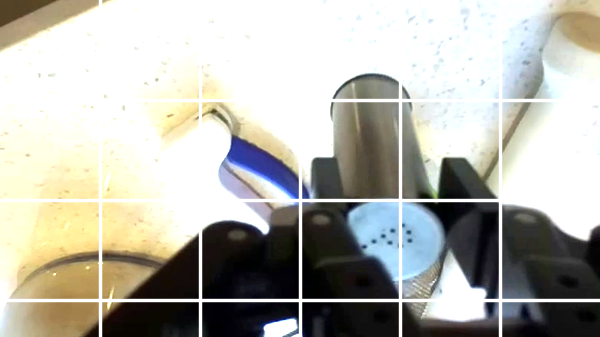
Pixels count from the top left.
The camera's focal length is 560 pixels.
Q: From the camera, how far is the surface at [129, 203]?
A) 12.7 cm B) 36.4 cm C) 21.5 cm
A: B) 36.4 cm
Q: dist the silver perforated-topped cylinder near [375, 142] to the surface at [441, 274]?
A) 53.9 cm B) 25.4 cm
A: B) 25.4 cm
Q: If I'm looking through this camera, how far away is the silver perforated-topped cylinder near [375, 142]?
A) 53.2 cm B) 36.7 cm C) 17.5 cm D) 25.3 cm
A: C) 17.5 cm
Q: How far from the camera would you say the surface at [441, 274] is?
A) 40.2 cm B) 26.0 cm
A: A) 40.2 cm
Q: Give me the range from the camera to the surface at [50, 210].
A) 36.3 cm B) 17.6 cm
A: A) 36.3 cm
